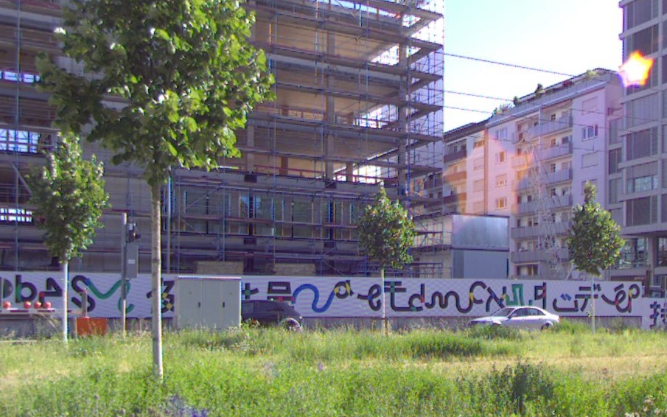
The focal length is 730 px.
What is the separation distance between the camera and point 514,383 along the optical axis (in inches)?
307

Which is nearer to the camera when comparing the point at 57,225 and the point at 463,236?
the point at 57,225

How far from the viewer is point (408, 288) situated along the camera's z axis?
1541 inches

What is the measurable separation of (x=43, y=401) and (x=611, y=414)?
5.77 metres

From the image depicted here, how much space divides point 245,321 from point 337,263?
23.7 m

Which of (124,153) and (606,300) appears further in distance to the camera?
(606,300)

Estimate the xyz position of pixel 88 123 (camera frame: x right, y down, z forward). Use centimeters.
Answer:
(-221, -72, 677)

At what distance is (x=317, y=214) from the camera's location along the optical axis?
153 ft

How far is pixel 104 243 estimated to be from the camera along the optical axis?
39479 mm

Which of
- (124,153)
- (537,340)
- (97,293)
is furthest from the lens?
(97,293)

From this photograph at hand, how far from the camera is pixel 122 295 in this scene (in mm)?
34532

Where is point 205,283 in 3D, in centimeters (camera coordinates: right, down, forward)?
(-434, 244, 2461)

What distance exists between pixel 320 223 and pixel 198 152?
40525mm

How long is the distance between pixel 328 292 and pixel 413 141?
17599 mm

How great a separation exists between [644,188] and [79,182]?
59225 mm

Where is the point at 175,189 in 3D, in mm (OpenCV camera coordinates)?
(-9237, -989, 43044)

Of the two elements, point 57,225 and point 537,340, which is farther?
point 537,340

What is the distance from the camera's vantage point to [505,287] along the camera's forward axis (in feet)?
134

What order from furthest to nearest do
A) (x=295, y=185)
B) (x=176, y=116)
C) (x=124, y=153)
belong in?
1. (x=295, y=185)
2. (x=124, y=153)
3. (x=176, y=116)

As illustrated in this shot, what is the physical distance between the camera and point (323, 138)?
47821mm

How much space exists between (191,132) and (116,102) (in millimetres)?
949

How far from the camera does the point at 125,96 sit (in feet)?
23.3

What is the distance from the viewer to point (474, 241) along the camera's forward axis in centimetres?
6140
